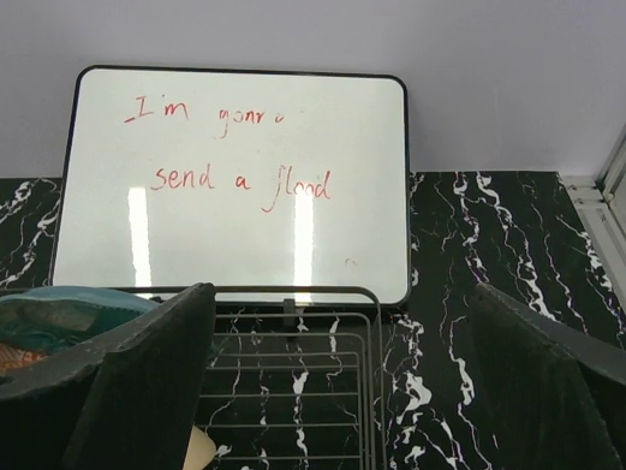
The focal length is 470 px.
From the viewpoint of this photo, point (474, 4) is 532 millimetres away.
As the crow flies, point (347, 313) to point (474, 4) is 389 millimetres.
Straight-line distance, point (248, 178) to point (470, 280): 303 millimetres.
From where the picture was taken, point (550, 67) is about 586 millimetres away.
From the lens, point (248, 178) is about 576 millimetres away.
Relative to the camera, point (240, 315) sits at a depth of 560 millimetres.
